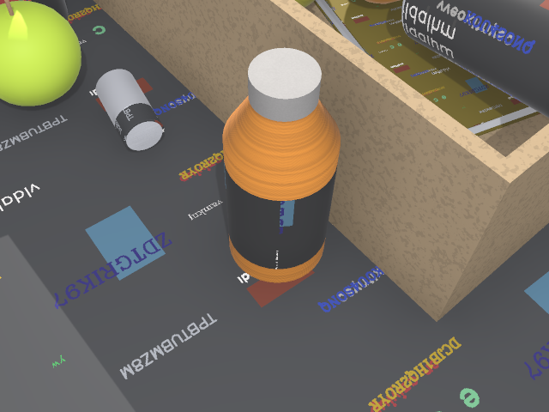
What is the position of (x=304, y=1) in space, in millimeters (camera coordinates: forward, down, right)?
(447, -143, 21)

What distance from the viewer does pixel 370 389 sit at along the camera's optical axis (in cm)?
31.5

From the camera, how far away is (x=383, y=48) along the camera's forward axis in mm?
437

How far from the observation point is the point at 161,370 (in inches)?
12.54

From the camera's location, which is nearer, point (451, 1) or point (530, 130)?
point (451, 1)

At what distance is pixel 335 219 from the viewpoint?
1.197ft

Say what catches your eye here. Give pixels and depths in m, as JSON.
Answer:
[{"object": "bottle", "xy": [280, 168], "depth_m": 0.273}]

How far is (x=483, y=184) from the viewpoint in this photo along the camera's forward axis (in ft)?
0.824

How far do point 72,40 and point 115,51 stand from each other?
58mm

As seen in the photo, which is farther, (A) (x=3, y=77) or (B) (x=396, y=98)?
(A) (x=3, y=77)

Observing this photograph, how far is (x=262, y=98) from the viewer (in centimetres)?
25.5

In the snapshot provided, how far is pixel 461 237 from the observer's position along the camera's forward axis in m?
0.281

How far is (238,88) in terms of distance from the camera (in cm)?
37.4

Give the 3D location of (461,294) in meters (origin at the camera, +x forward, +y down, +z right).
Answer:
(0.333, 0.046, 0.097)

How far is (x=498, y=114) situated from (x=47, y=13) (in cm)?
28.6

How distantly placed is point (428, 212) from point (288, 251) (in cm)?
7.4

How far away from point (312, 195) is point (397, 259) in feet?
0.238
